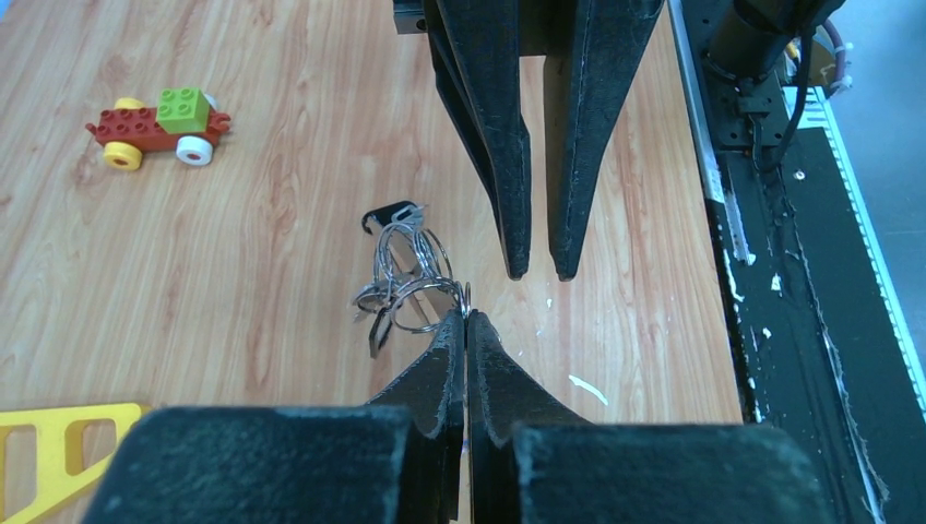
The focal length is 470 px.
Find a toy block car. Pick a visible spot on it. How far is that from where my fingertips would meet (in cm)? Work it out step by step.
Where the fingertips would meet: at (467, 321), depth ≈ 14.9 cm
Toy block car: at (130, 133), depth ≈ 40.5 cm
Ahead = object depth - fingertip depth = 40.5 - 14.9 = 25.6 cm
Right of the fingertips ≈ -29.4 cm
Down from the fingertips ≈ -13.2 cm
Straight-line distance = √(ahead² + right² + down²) = √(25.6² + (-29.4)² + (-13.2)²) = 41.2 cm
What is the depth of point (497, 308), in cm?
37.4
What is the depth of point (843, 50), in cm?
45.5
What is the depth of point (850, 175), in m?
0.413
